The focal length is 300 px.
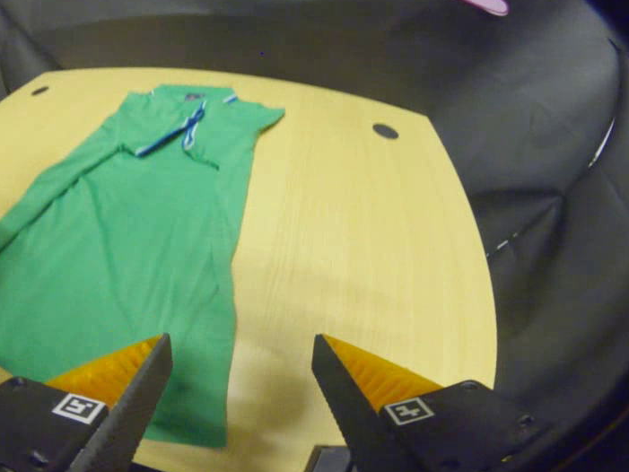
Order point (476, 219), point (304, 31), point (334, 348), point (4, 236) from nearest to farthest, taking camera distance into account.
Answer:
point (334, 348), point (4, 236), point (304, 31), point (476, 219)

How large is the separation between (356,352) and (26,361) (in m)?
0.285

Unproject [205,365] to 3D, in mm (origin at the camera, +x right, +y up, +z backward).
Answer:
(-86, -130, -212)

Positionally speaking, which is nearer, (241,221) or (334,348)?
(334,348)

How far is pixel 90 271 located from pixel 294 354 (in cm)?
21.9

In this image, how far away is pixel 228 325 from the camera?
0.789 ft

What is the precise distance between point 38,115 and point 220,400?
2.180 feet

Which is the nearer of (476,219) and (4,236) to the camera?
(4,236)

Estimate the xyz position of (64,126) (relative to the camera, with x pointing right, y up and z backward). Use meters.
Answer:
(-0.430, 0.220, -0.326)

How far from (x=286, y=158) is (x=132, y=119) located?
28.1 cm

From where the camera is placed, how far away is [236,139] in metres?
0.392

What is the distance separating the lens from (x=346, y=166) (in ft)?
1.392

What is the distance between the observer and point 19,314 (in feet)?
0.513

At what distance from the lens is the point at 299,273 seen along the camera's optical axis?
0.296 meters

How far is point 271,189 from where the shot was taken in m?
0.357

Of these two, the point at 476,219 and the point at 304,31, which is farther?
the point at 476,219

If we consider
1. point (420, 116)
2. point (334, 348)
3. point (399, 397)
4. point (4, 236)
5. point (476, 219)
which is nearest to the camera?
point (399, 397)

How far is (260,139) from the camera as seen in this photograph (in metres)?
0.419

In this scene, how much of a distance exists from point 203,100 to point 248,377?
20.26 inches

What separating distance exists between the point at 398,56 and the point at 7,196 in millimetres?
756

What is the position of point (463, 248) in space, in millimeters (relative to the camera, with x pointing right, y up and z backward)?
(219, -23, -378)

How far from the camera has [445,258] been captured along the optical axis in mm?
357

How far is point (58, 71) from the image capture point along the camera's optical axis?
45.2 cm
